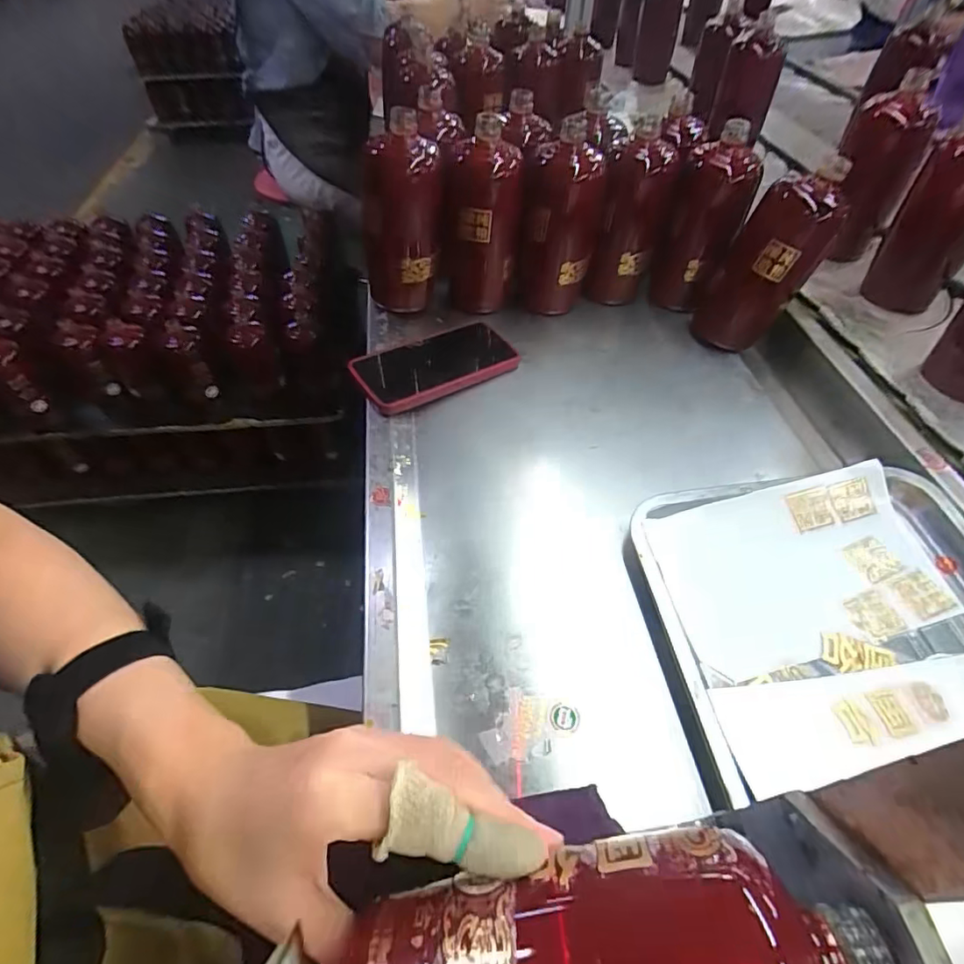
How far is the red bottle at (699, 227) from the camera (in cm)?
59.9
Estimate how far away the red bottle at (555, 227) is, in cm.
59.3
